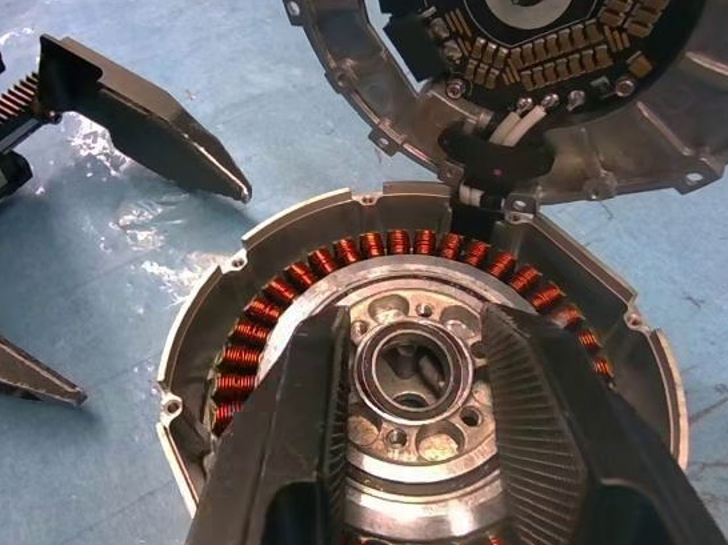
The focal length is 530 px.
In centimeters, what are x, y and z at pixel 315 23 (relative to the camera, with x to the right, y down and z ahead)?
(-1.0, -5.0, 10.4)

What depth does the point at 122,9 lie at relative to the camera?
0.807ft

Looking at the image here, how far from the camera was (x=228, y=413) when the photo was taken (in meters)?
0.100

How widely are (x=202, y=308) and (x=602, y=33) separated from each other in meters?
0.090

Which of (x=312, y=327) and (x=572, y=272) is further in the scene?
(x=572, y=272)

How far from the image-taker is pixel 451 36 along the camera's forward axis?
0.100 m

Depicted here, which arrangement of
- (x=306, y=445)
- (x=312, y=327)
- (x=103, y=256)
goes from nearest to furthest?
(x=306, y=445) < (x=312, y=327) < (x=103, y=256)

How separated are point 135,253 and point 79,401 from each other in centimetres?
5.2

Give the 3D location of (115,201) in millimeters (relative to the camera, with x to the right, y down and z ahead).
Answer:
(-81, -23, 170)

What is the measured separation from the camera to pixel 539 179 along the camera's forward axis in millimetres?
113

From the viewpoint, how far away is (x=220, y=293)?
0.373 ft

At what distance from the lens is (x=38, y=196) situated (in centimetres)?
17.3

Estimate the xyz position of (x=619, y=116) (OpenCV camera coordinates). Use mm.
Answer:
(46, -28, 94)

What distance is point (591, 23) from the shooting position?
87mm

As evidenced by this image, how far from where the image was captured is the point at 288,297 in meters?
0.116

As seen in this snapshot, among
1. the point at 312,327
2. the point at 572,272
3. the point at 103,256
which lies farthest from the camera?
the point at 103,256

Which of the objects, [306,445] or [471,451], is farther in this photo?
[471,451]

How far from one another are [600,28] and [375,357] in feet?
0.231

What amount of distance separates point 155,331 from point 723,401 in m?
0.143

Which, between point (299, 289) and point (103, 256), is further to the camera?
point (103, 256)

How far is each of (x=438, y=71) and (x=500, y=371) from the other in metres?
0.060

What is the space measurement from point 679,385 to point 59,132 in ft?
0.685

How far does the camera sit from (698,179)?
9.5 cm
